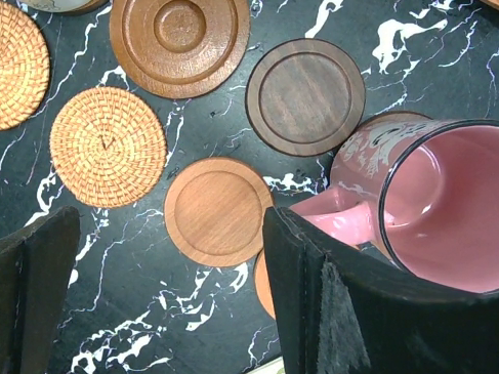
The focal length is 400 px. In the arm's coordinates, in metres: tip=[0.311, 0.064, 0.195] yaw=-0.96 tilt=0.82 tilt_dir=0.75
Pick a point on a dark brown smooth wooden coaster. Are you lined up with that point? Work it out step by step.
Dark brown smooth wooden coaster: pixel (178, 19)
Spot straight below the gripper: (206, 174)
Gap right in the image ≈ -0.022 m
Gap up in the image ≈ 0.120 m
Image right, in the arm's axes = (cos(yaw), sin(yaw)) = (cos(-0.96), sin(-0.96)) = (0.574, -0.819)
Image up, in the arm's axes = (-sin(yaw), cos(yaw)) = (0.819, 0.574)
Move = gap right × image right + gap up × image up = -0.022 × (0.574, -0.819) + 0.120 × (0.819, 0.574) = (0.086, 0.087) m
New position = tip + move = (0.311, 0.064) + (0.086, 0.087) = (0.397, 0.151) m
Distance to move = √(0.086² + 0.087²) = 0.122 m
Lined up (within 0.02 m)? 0.122 ≥ 0.02, so no
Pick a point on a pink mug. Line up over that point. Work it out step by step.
Pink mug: pixel (427, 190)
Spot straight below the gripper: (206, 174)
Gap right in the image ≈ 0.168 m
Gap up in the image ≈ -0.009 m
Image right, in the arm's axes = (cos(yaw), sin(yaw)) = (cos(-0.96), sin(-0.96)) = (0.574, -0.819)
Image up, in the arm's axes = (-sin(yaw), cos(yaw)) = (0.819, 0.574)
Move = gap right × image right + gap up × image up = 0.168 × (0.574, -0.819) + (-0.009) × (0.819, 0.574) = (0.089, -0.143) m
New position = tip + move = (0.311, 0.064) + (0.089, -0.143) = (0.400, -0.079) m
Distance to move = √(0.089² + (-0.143)²) = 0.168 m
Lined up before the move (within 0.02 m)? 0.168 ≥ 0.02, so no
